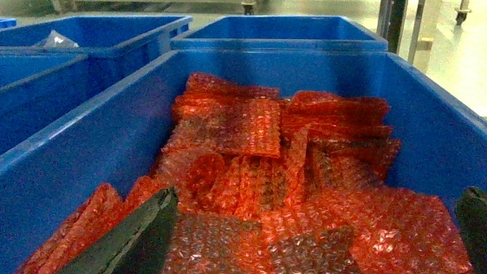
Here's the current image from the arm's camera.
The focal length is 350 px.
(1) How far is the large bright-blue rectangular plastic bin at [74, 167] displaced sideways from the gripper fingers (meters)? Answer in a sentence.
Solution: The sideways correction needed to align the end effector with the large bright-blue rectangular plastic bin at [74, 167] is 0.175 meters to the left.
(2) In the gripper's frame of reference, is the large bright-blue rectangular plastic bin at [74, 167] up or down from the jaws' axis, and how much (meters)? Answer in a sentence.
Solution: The TCP, moving up or down in the tool frame to center on the large bright-blue rectangular plastic bin at [74, 167], needs to go 0.097 meters down.
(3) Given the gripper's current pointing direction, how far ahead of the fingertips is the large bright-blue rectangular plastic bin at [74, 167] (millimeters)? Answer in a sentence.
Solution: Along the tool axis, the large bright-blue rectangular plastic bin at [74, 167] sits beyond the tool tip by 136 millimeters.
